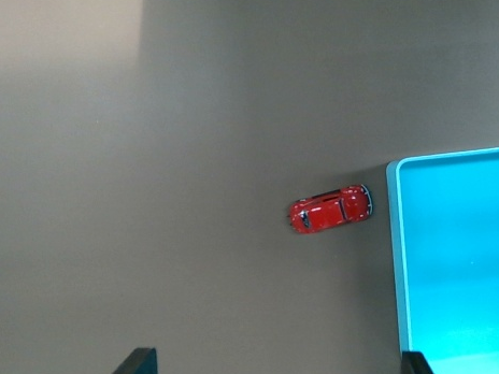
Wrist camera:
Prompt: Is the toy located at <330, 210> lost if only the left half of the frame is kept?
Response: yes

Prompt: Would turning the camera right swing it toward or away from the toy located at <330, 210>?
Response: toward

